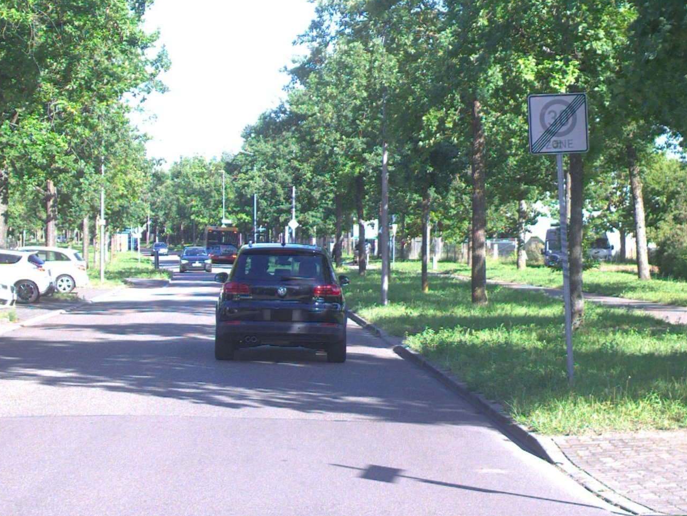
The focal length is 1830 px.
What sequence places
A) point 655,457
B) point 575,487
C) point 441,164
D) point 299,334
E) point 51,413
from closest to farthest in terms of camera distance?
1. point 575,487
2. point 655,457
3. point 51,413
4. point 299,334
5. point 441,164

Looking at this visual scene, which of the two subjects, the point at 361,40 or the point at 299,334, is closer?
the point at 299,334

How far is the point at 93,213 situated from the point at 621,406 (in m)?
65.1

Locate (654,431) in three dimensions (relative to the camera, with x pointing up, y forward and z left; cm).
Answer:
(-141, 1495, -255)

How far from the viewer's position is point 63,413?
1753 centimetres

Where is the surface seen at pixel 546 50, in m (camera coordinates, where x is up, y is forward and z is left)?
(3.12, 27.74, -3.08)

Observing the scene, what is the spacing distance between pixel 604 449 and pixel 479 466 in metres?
1.09

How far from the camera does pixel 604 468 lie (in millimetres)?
13555

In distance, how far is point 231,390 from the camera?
20.4 metres

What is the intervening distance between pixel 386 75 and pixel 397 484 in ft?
94.8

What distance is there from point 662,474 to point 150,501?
391cm

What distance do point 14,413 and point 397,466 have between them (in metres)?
5.40

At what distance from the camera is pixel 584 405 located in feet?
53.1

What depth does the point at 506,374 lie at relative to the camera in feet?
67.0

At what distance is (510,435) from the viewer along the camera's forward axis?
16.2 meters

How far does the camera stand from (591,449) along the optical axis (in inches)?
565

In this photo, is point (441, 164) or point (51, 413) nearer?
point (51, 413)

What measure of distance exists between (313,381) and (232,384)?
1118mm

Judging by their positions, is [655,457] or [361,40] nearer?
[655,457]

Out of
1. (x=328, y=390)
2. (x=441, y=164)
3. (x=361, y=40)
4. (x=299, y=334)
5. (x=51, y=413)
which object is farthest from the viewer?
(x=441, y=164)

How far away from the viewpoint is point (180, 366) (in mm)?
24127

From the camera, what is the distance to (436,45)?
43.0 metres

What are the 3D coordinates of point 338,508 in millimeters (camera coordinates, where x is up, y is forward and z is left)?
(-1533, 11261, 32)
